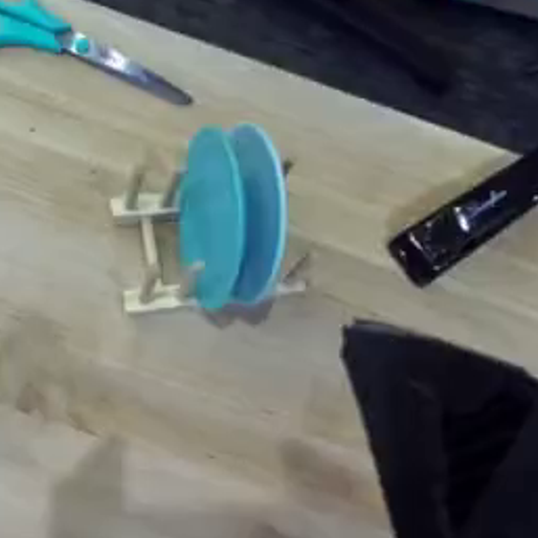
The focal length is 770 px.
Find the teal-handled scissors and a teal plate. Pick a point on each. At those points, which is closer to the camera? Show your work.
Teal-handled scissors: at (26, 26), depth ≈ 56.9 cm
Teal plate: at (212, 185), depth ≈ 46.5 cm
Comparison: 46.5 < 56.9
Closer: teal plate
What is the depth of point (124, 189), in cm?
55.0
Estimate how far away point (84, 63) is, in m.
0.577
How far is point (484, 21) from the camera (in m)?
1.775
